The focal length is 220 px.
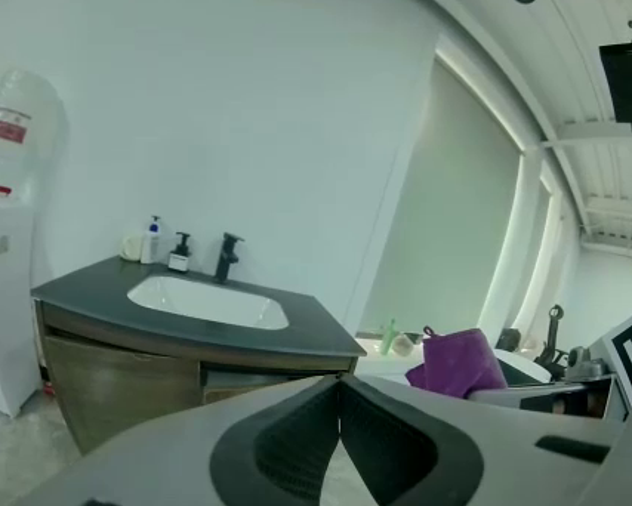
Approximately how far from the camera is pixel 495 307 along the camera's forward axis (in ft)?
6.40

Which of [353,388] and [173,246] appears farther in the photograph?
[173,246]

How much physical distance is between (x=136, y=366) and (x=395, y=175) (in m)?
1.24

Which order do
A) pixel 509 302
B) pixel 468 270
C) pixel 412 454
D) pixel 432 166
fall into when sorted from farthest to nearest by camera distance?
pixel 509 302 > pixel 468 270 > pixel 432 166 > pixel 412 454

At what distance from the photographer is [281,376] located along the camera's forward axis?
1.719ft

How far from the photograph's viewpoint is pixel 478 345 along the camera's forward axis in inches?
6.71

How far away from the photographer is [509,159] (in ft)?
5.54

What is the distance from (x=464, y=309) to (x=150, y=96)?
2.53m

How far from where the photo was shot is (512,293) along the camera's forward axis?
6.210ft

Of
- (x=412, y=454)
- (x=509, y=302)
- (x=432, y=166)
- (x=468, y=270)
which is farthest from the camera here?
(x=509, y=302)

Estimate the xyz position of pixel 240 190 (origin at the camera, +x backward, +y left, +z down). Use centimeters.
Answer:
(-85.2, 29.8, -24.9)

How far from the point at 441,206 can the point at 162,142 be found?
5.322ft

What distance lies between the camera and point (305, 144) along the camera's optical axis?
2.961 feet

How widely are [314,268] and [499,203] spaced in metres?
1.94

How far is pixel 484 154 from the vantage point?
5.003ft

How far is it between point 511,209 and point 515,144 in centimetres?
70.9

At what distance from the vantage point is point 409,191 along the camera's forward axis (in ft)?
4.25

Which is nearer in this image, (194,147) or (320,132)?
(194,147)

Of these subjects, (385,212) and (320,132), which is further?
(385,212)

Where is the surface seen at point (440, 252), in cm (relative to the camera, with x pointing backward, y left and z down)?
(-149.2, -90.3, -1.1)

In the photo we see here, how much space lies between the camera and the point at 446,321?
1683 mm

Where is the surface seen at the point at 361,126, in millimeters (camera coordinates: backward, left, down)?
(-970, -210, -601)

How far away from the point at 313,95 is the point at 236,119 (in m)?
0.35
